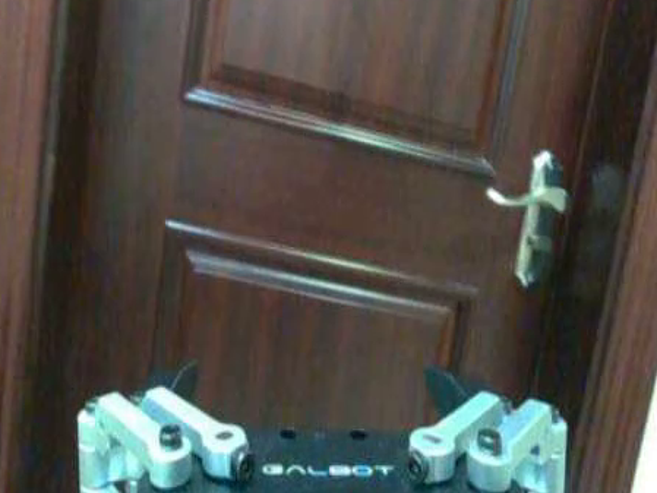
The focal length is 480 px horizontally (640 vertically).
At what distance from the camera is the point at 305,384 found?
665mm

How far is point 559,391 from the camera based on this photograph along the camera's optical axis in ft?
2.190

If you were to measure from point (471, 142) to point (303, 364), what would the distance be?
1.063ft

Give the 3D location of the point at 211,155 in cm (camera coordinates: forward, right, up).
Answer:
(60.3, -15.2, 8.8)

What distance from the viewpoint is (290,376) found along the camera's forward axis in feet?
2.167

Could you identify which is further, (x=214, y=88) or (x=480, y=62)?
(x=480, y=62)

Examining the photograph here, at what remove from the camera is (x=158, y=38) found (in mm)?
571

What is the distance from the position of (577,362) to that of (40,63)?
0.689m

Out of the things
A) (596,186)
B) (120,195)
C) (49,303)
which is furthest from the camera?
(596,186)

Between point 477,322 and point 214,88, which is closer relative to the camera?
point 214,88

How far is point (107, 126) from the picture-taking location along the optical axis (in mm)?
572

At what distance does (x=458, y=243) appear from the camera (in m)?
0.675

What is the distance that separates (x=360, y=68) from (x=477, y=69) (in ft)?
0.526

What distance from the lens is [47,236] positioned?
19.62 inches

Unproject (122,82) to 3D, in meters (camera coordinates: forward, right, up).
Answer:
(0.569, -0.258, 0.154)

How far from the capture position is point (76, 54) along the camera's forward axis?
1.641 feet

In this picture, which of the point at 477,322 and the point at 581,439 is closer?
the point at 581,439

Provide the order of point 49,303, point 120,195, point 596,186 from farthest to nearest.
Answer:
point 596,186 > point 120,195 > point 49,303

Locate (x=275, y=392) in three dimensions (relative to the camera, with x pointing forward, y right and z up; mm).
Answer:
(660, -74, -151)

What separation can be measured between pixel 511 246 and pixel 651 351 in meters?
0.182

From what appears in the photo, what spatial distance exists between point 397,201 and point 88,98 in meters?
0.406

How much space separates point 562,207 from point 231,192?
0.434m

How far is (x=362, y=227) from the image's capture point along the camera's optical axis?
2.130ft
